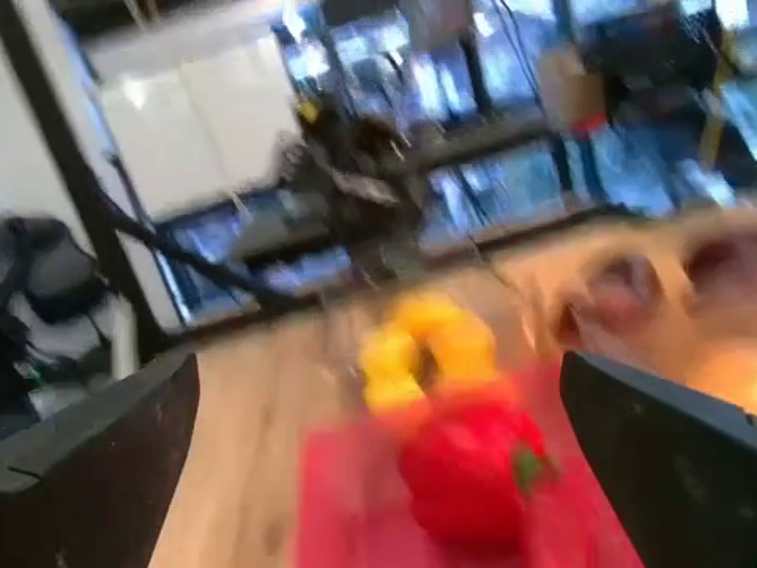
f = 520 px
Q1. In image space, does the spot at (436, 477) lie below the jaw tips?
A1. yes

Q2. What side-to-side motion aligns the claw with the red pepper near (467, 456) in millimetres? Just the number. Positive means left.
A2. -56

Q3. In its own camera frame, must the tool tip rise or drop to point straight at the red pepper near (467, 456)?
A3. down

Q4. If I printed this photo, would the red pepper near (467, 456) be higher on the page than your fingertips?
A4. no

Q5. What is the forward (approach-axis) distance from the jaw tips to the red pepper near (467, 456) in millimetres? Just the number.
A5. 130

